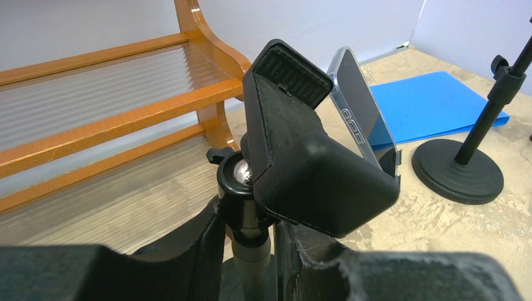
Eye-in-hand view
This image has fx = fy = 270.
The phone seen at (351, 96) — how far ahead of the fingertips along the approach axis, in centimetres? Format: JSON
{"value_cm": 11.8}
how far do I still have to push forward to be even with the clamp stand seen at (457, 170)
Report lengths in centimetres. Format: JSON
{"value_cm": 14.0}
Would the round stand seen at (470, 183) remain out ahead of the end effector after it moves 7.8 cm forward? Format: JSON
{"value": true}
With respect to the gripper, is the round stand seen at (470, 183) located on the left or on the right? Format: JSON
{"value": "right"}
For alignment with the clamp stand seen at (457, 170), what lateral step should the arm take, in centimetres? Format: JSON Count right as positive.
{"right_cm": 25.7}
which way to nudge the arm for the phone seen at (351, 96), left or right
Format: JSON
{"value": "right"}
